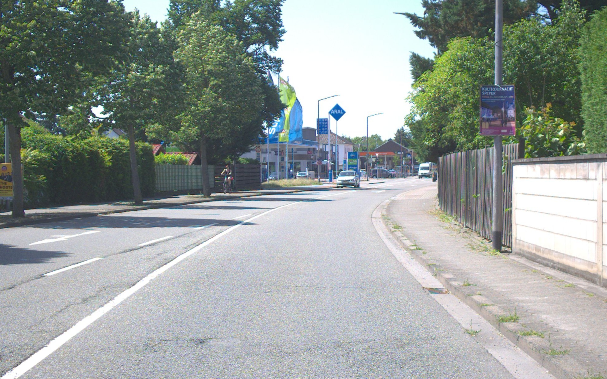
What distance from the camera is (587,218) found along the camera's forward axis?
1381cm

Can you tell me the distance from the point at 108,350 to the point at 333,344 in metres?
1.94

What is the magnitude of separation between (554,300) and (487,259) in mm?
5455

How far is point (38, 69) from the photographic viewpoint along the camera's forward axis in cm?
2889

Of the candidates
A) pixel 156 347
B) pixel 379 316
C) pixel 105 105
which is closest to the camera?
pixel 156 347

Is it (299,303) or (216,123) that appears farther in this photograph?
(216,123)

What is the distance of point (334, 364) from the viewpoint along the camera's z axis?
8522 millimetres

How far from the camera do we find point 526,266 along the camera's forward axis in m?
16.0

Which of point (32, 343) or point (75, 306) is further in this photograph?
point (75, 306)

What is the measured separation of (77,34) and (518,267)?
16.9 metres

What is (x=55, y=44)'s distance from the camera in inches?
1175

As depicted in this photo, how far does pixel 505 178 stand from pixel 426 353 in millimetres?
9556

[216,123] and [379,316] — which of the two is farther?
[216,123]

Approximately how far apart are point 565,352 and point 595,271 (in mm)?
5164

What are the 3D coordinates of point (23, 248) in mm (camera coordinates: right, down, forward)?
(-5125, 1141, 19964)

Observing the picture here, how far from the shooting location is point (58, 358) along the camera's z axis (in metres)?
8.65

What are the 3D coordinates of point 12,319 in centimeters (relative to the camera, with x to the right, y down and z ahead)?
(-290, 133, 1085)

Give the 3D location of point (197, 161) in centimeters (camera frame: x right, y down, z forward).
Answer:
(-600, -138, 6240)

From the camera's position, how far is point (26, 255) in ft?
60.8

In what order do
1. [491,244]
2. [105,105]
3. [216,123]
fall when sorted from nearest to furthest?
[491,244]
[105,105]
[216,123]

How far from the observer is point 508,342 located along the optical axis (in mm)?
9867

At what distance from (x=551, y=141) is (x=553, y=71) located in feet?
15.4

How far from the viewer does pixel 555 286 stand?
13.2 meters
